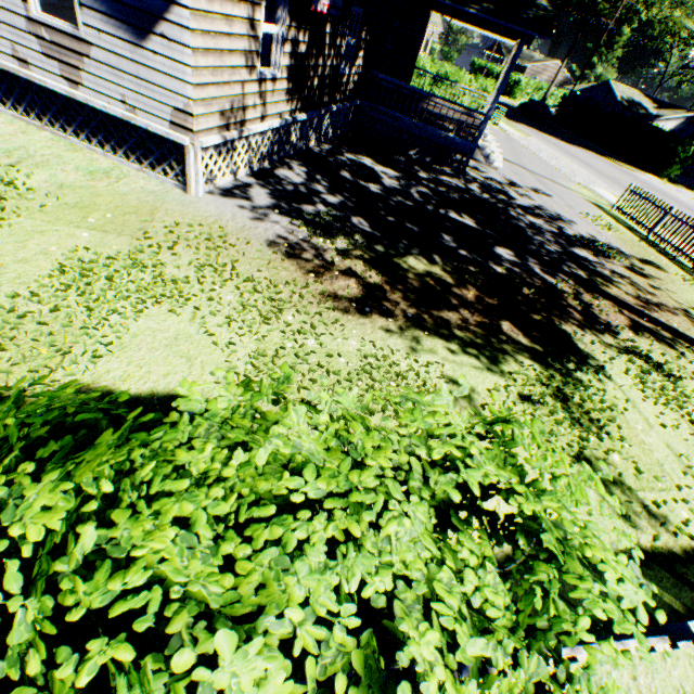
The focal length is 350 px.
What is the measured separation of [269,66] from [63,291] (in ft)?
46.9

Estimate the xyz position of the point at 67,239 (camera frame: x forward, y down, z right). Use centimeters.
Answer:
(522, -162, -420)

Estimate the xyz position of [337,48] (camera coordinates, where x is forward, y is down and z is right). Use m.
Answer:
(10.18, -8.76, -0.27)

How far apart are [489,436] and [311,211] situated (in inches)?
287

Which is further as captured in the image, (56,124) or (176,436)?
(56,124)

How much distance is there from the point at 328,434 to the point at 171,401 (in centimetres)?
292

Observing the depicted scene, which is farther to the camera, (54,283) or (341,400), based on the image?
(54,283)

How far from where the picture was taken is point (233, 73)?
6.59 meters

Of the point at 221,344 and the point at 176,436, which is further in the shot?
the point at 221,344

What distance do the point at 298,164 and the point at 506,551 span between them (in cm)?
1025

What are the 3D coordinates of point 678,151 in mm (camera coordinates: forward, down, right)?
(29266, -16508, 27940)

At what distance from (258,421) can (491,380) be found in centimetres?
478

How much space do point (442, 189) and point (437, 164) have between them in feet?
9.98

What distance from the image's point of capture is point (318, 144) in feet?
38.8

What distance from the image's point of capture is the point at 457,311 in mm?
6660

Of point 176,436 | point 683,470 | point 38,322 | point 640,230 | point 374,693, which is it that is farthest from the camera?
point 640,230

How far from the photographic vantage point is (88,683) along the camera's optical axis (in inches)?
89.4

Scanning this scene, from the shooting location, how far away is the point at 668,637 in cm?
235

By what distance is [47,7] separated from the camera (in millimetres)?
11203

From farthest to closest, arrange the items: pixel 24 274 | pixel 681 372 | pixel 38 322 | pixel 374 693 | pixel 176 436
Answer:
pixel 681 372 → pixel 24 274 → pixel 38 322 → pixel 176 436 → pixel 374 693

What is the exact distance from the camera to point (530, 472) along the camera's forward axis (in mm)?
4426

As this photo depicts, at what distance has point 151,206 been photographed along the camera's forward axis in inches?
254

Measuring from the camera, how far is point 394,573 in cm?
140
